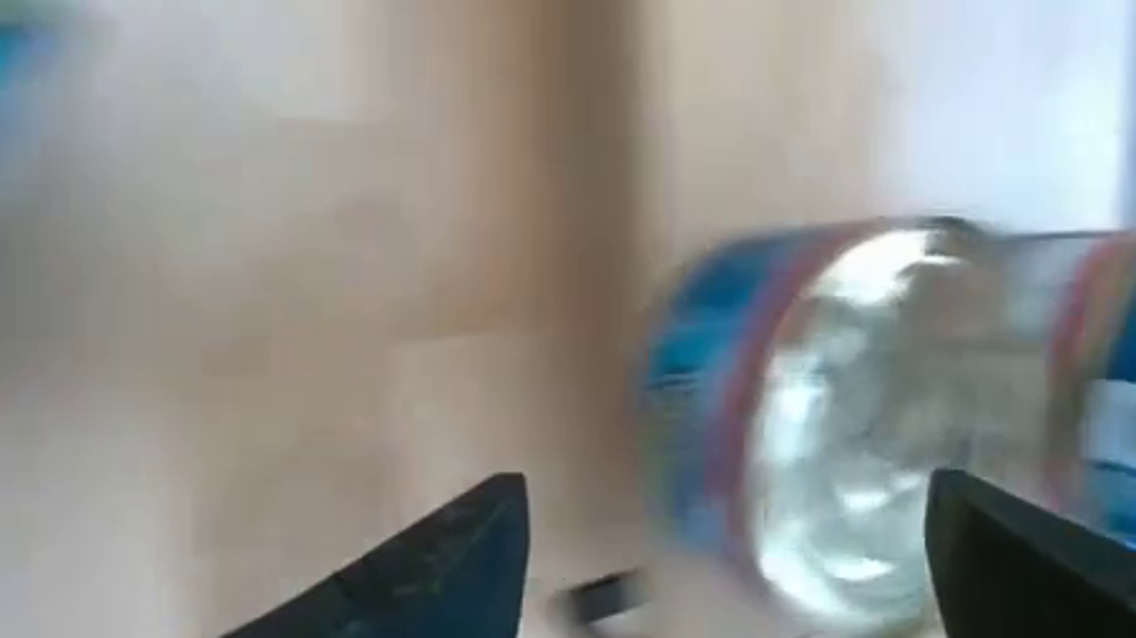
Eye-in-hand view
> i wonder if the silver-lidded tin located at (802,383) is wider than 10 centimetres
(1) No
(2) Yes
(1)
